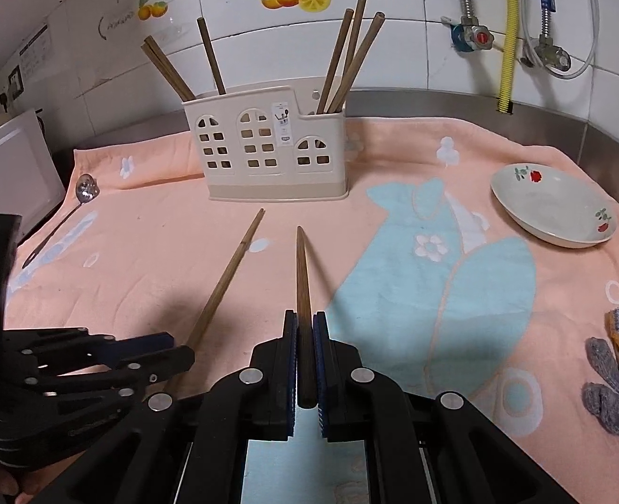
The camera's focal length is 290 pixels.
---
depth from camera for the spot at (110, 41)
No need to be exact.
~336 millimetres
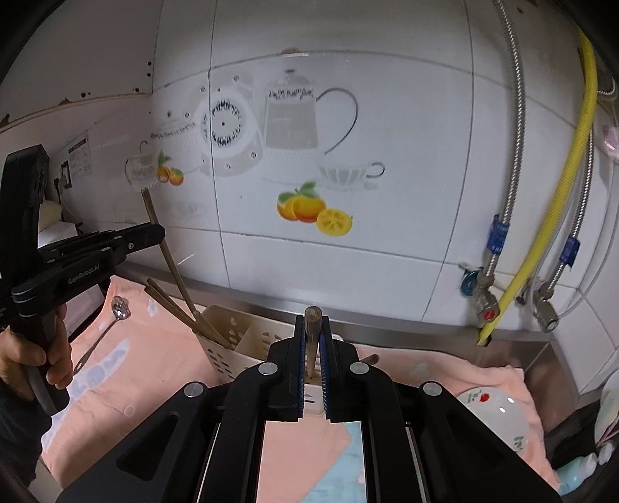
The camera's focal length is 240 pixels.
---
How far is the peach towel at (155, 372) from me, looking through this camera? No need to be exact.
~352 millimetres
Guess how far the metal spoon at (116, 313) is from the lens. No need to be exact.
~447 millimetres
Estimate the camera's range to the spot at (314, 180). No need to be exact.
~275 millimetres
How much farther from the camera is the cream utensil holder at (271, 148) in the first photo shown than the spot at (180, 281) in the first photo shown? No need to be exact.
~55 millimetres
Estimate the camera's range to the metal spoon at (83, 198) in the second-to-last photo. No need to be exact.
~467 millimetres
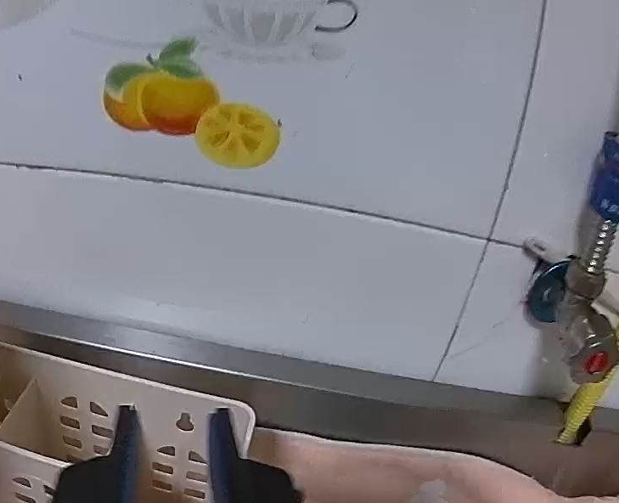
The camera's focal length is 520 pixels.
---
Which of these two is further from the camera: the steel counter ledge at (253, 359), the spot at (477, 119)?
the steel counter ledge at (253, 359)
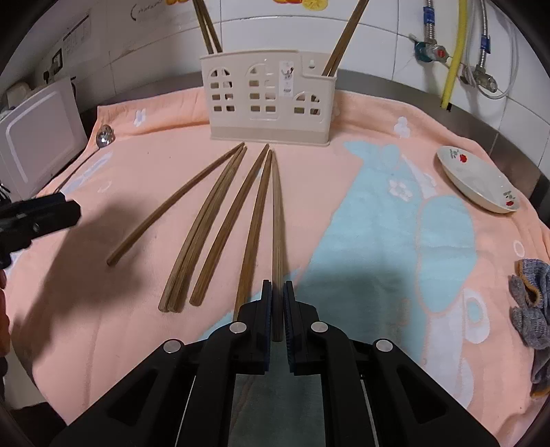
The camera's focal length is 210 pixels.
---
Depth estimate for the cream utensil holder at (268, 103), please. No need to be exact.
~249 millimetres
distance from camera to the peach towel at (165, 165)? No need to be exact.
~258 millimetres
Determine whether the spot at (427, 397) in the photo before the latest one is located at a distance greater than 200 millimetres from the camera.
yes
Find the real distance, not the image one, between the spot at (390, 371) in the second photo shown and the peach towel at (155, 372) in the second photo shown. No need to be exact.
~432 millimetres
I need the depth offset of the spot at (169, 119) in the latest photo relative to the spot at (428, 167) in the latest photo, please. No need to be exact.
~86 millimetres
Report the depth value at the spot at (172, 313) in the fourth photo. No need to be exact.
~124 millimetres
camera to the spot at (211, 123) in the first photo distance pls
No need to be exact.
~306 millimetres
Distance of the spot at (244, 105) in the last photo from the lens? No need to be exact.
~258 millimetres
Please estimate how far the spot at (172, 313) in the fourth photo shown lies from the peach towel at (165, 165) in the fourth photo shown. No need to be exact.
~217 millimetres
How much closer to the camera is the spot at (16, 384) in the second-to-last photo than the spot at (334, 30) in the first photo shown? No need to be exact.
54 millimetres
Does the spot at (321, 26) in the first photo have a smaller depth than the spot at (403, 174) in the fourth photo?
no
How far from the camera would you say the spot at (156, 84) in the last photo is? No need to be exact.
~322 millimetres
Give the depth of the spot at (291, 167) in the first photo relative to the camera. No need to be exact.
~328 millimetres
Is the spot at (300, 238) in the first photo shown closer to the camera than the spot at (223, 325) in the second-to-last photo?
yes
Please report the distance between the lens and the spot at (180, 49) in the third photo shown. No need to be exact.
~254 millimetres
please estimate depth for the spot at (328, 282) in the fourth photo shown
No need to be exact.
~142 millimetres
